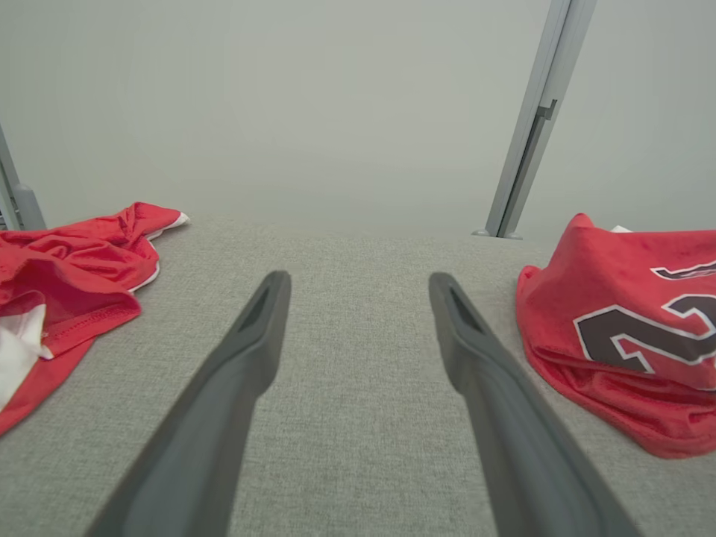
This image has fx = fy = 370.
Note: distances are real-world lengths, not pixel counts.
est. distance pixel (144, 271) to pixel (41, 359): 93mm.
pixel (547, 42) z distance from camera: 561mm.
distance from camera to pixel (478, 262): 373mm.
